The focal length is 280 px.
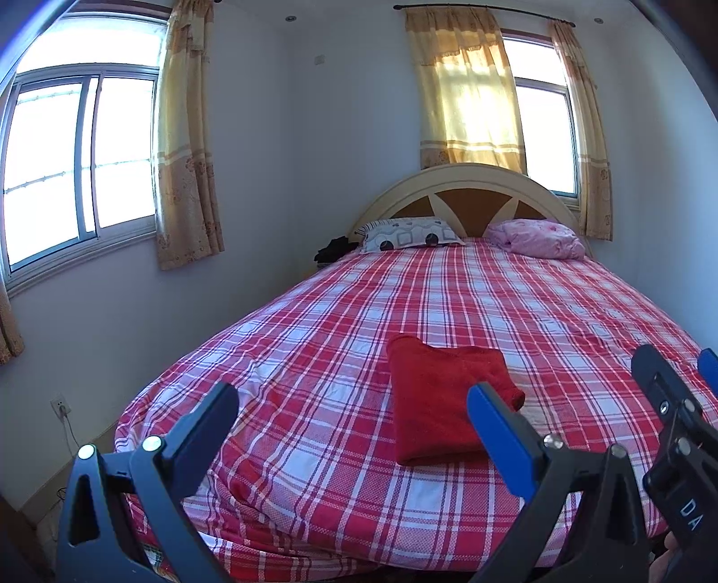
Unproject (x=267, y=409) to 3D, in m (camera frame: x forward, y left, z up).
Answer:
(0.422, 0.139, -0.173)

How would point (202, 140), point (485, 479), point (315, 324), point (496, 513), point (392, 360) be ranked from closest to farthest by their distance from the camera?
point (496, 513), point (485, 479), point (392, 360), point (315, 324), point (202, 140)

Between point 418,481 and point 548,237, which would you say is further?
point 548,237

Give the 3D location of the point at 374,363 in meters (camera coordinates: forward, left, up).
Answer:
(0.539, -0.048, -0.115)

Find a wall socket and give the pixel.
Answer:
(61, 405)

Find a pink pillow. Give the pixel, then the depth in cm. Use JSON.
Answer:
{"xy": [536, 238], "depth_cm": 124.7}

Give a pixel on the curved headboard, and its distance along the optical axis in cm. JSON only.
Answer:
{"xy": [461, 189], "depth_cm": 169.3}

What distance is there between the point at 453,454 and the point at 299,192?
2.25 m

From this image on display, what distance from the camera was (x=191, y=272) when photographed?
4.381ft

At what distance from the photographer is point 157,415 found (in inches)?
15.03

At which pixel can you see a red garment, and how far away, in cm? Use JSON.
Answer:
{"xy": [444, 403], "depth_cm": 35.7}

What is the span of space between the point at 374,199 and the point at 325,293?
1336 millimetres

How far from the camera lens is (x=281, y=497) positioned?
0.885 ft

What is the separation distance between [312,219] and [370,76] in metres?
1.33

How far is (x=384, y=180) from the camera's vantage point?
1.91 meters

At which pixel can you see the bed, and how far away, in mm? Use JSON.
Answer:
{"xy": [449, 292], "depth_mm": 866}

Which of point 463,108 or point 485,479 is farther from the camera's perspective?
point 463,108

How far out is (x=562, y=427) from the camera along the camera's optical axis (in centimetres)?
30.0

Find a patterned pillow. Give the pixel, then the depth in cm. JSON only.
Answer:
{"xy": [412, 233], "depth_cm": 151.2}

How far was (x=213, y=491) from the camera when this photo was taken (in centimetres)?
26.7

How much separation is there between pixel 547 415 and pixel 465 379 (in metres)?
0.16

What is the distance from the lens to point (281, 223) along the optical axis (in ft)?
6.67

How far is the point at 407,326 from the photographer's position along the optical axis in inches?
26.55
